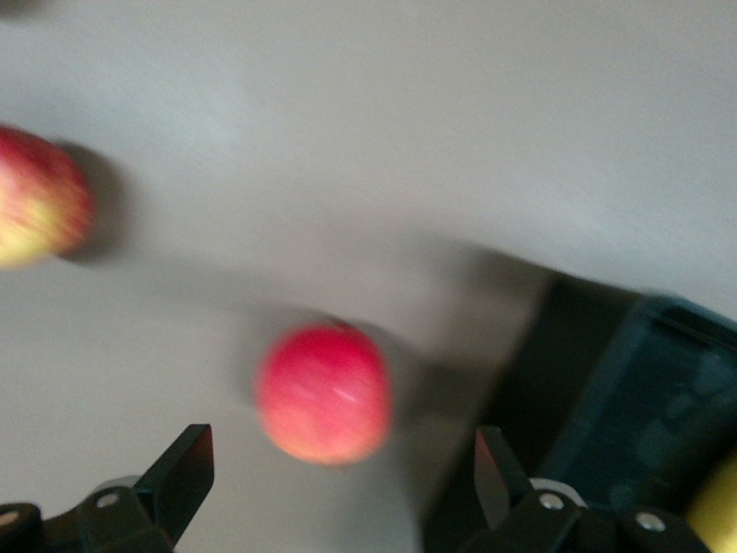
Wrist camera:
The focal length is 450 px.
> Please report the distance between the lens and the pomegranate at <324, 393>.
23.1 centimetres.
> dist the box at <645, 393> to point <507, 138>?
20.3 centimetres.
> Please tell me the depth of the box at <645, 393> as seen from the camera.
31.2 centimetres.
> Estimate the distance between the camera and point <176, 106>.
26.1 centimetres.
> Give me the depth of the apple at <35, 196>.
21.6 centimetres.
> Point <524, 220> is how far from the camera?
28.3 centimetres.
> What's the as-the-crow-flies distance from the apple at <35, 196> to the pomegranate at <324, 393>?
17.2 centimetres.
> distance camera point <176, 320>
28.9 centimetres.
